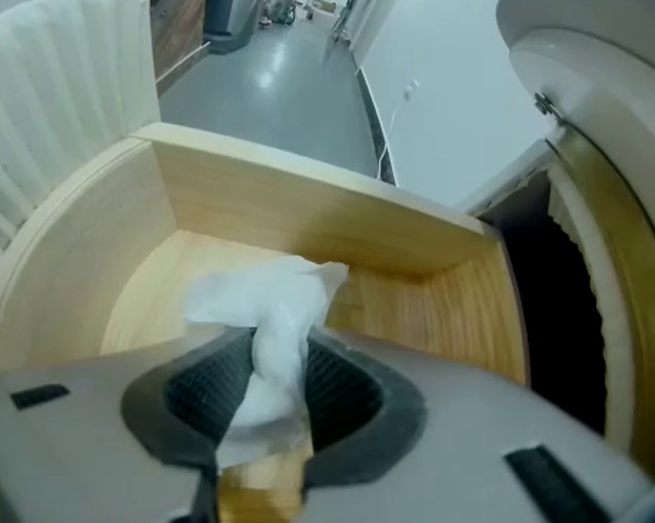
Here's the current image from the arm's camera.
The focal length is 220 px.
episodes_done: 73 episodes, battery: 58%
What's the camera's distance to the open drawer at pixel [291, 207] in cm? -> 12.8
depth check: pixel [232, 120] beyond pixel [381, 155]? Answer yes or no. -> no
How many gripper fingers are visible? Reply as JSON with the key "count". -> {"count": 2}
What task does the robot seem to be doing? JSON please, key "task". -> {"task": "putting a soft white item into or taking it out of a wooden drawer"}
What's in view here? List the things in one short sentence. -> I can see two dark gripper fingers, a crumpled white tissue-like item, a light wooden drawer, a grey floor and a white wall with a cable.
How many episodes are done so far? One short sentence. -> 73 episodes are done so far.
